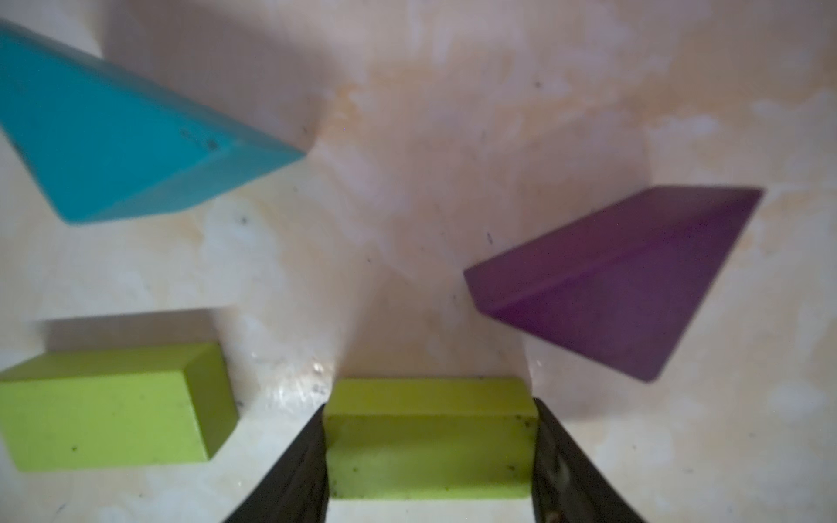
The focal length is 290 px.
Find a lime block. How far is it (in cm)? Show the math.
Location: (430, 452)
Edge pixels: (326, 439), (536, 438)
Apparent size = sqrt((536 - 326)**2 + (439 - 438)**2) = 210 px
Physical size ~ 5.8 cm
Depth = focal length * physical size / apparent size = 290 * 5.8 / 210 = 8.0 cm
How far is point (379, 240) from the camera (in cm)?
8.8
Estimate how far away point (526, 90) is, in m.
0.08
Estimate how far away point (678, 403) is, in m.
0.10
